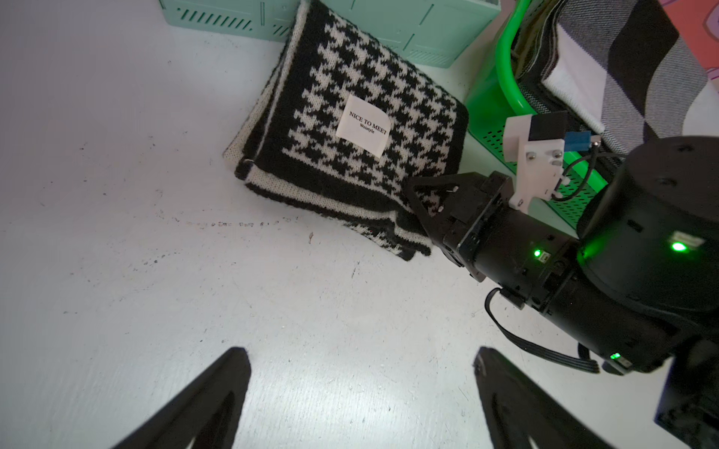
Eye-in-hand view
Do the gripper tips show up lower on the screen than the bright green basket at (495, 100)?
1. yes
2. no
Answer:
1
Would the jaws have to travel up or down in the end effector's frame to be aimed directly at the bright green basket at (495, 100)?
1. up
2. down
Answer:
1
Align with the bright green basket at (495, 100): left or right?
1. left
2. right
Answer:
2
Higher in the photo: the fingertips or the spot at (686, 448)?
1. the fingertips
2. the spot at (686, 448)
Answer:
1
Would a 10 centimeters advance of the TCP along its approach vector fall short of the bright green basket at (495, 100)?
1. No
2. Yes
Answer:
2
